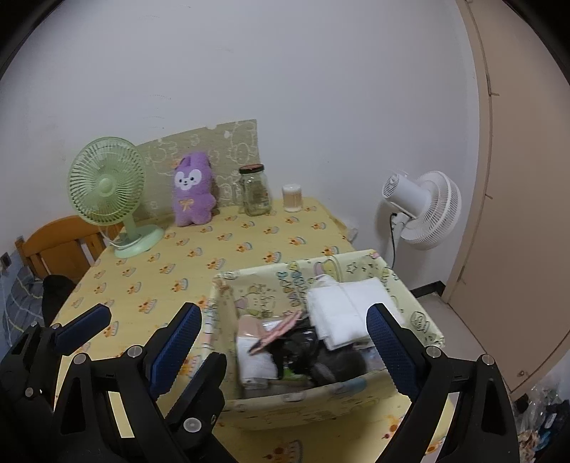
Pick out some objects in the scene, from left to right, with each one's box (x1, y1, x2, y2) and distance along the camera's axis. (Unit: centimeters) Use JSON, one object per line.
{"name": "purple plush toy", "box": [173, 152, 216, 227], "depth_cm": 58.5}
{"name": "folded white towel", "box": [236, 337, 278, 389], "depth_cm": 18.5}
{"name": "glass jar", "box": [239, 164, 271, 216], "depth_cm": 58.1}
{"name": "folded white towel", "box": [307, 277, 404, 350], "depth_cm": 17.8}
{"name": "white fan", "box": [382, 171, 461, 266], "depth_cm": 58.8}

